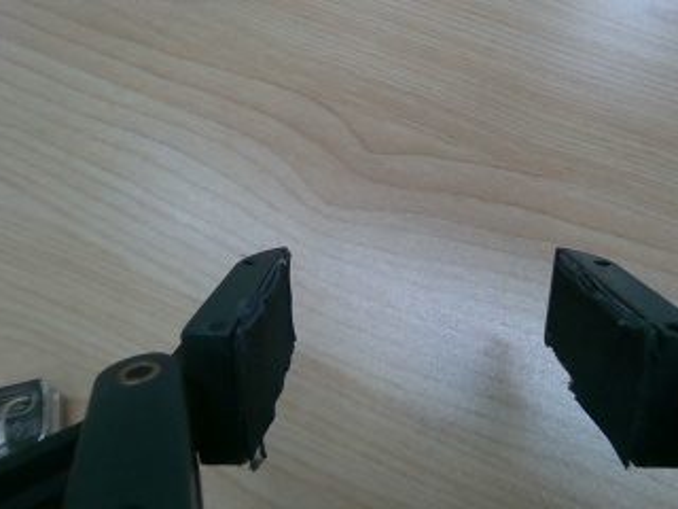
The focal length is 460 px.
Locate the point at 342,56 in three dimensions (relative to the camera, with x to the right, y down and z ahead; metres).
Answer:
(0.002, -0.079, 0.183)

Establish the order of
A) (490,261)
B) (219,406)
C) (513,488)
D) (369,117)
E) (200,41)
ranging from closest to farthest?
(219,406), (513,488), (490,261), (369,117), (200,41)

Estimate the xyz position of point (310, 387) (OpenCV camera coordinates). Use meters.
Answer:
(-0.008, 0.038, 0.135)

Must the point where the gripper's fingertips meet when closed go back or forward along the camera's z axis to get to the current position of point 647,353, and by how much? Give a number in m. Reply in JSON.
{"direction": "back", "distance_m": 0.046}

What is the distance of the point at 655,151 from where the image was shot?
0.148 m

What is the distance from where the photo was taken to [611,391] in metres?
0.074

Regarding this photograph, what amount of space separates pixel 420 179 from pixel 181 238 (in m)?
0.084

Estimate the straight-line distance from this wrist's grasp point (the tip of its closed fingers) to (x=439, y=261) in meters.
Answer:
0.036

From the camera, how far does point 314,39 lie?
18.9cm

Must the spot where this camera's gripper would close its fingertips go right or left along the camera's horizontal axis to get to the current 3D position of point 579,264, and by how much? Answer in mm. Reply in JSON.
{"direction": "right", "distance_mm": 28}

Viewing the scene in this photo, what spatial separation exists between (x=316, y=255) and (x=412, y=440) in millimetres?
63

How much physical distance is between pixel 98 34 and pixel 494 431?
22.1cm

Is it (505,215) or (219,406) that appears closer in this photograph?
(219,406)

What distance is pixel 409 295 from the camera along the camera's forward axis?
5.57 inches

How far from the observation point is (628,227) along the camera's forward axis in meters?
0.140

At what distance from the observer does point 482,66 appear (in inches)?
6.76

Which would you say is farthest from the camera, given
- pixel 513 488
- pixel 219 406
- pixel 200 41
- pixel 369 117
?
pixel 200 41

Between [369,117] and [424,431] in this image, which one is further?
[369,117]

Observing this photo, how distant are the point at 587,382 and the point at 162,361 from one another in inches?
2.87

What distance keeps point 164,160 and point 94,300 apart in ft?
0.180

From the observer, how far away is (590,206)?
14.4cm

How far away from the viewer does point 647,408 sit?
0.217ft

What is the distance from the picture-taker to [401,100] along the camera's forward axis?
0.560ft

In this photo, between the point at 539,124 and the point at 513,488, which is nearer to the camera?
the point at 513,488

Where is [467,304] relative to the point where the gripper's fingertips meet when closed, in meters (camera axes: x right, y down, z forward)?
(0.020, 0.009, 0.027)

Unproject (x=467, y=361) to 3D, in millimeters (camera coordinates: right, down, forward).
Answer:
(37, 31, 131)

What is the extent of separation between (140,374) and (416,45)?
6.33 inches
